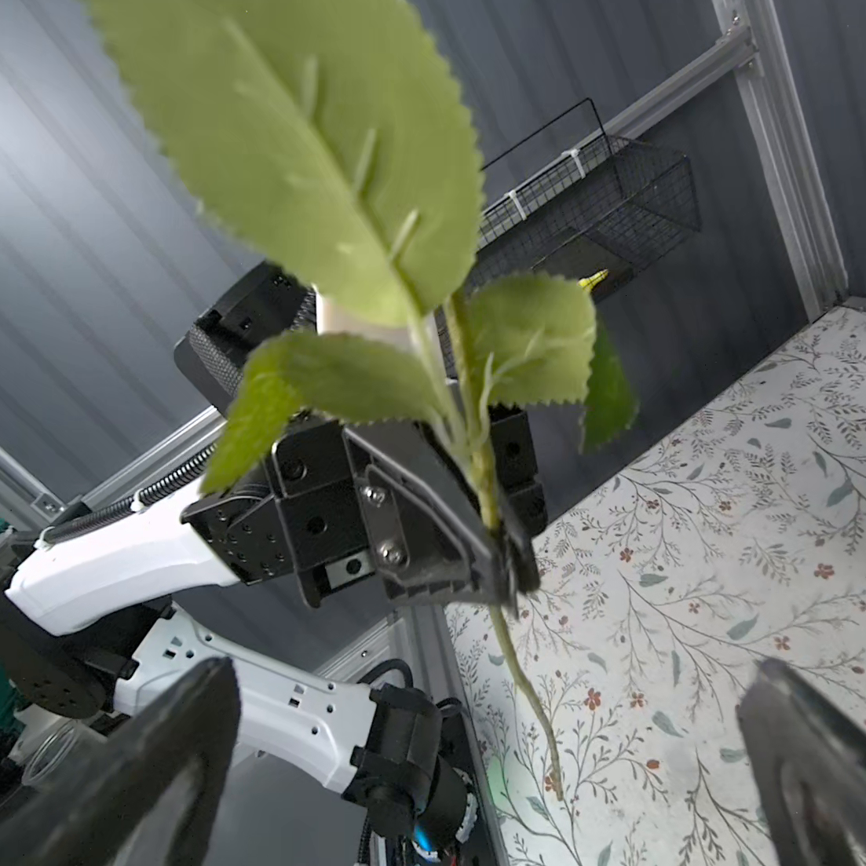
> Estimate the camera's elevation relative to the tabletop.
48.2 centimetres.
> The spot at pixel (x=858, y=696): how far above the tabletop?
0.0 centimetres.
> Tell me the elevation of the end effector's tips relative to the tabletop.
40.6 centimetres.
